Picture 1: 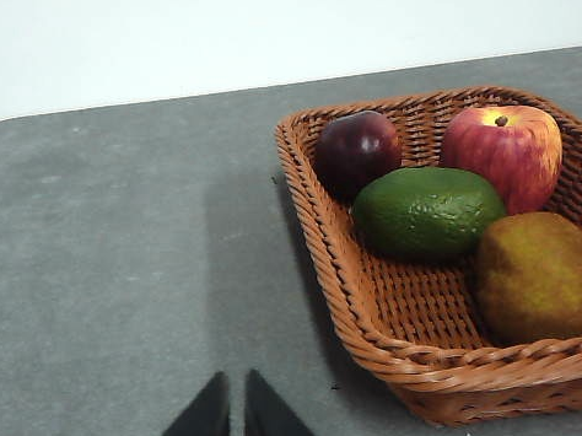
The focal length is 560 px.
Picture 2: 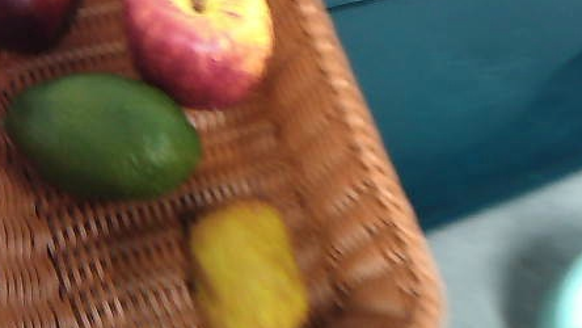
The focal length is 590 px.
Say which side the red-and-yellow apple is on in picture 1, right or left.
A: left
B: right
B
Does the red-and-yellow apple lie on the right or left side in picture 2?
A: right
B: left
B
